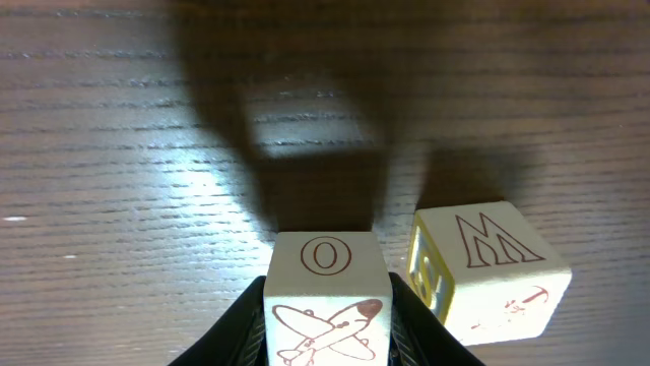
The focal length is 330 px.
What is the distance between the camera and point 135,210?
3.79 inches

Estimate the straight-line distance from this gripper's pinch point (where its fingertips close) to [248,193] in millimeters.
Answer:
38

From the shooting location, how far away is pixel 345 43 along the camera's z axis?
77mm

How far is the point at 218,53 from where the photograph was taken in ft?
0.25

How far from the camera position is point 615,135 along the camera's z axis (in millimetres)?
99

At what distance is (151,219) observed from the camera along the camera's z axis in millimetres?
98

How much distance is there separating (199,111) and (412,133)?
5.7cm

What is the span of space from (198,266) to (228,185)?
35 mm

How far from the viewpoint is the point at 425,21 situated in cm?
7.6

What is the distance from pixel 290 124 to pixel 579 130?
0.09 metres

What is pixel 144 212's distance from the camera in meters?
0.10

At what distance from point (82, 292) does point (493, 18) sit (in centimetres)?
14.8

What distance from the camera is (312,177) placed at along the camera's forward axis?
0.10 m

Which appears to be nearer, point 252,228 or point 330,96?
point 330,96

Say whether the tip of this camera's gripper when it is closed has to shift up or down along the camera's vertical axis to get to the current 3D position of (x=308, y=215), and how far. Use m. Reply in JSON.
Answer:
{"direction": "up", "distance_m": 0.024}

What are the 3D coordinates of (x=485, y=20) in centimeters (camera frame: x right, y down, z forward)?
(3.9, -3.8, 7.8)

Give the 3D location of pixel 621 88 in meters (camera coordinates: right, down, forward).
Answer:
(0.083, -0.026, 0.091)

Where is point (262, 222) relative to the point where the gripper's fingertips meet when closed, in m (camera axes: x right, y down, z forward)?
(-0.018, -0.022, 0.008)

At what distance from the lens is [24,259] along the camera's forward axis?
0.10 meters

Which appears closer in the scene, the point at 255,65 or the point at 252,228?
the point at 255,65

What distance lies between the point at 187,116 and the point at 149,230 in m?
0.04

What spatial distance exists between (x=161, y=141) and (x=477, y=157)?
89 mm

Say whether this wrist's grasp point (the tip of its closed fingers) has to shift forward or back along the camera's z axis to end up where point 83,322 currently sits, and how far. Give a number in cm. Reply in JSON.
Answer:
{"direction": "forward", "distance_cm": 2.5}

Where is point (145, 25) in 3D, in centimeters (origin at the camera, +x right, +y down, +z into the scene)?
(-3.8, -3.4, 7.1)
